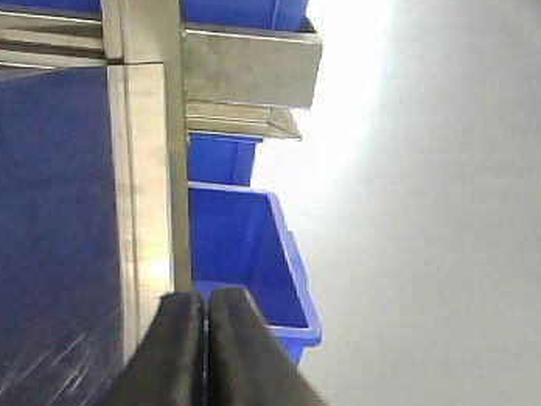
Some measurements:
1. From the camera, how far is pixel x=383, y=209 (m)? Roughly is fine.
About 1.90 metres.
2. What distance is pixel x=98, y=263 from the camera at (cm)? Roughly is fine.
About 39 centimetres.
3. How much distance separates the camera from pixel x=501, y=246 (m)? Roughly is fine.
About 1.77 metres.
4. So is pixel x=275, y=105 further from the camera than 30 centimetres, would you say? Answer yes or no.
Yes.
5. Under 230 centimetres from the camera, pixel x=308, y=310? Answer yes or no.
Yes.
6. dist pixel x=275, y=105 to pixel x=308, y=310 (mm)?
About 382 millimetres.
